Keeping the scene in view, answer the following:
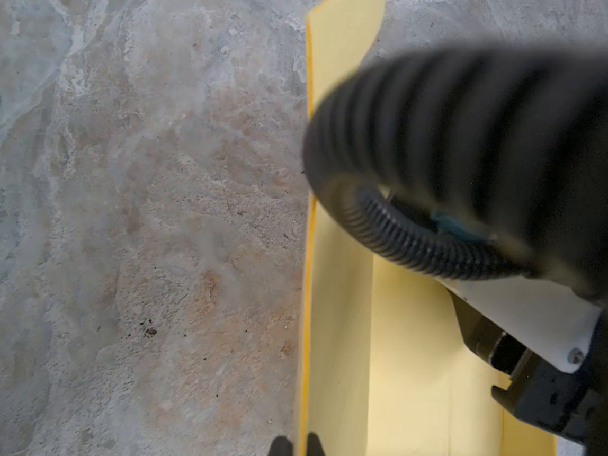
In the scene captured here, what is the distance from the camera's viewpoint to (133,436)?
194mm

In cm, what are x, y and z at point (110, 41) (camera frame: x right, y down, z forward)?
(-13.7, -12.2, 25.4)

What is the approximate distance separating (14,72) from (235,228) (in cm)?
17.4

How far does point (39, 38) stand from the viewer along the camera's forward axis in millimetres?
246

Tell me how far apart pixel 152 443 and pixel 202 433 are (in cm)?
2.7

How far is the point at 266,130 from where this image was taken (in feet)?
0.847

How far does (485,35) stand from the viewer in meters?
0.319

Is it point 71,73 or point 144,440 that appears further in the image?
point 71,73

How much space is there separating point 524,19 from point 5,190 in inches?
16.69

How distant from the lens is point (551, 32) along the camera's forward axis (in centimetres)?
33.3

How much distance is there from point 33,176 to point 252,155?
0.137 m

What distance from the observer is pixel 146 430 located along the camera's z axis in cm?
19.5

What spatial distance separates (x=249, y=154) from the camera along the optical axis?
0.251 metres

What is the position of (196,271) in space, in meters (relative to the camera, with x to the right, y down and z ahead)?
(-0.069, 0.027, 0.224)

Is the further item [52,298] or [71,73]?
[71,73]

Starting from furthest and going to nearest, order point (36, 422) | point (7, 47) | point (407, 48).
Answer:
point (407, 48) > point (7, 47) > point (36, 422)

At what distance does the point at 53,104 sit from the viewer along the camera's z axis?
23.5 cm
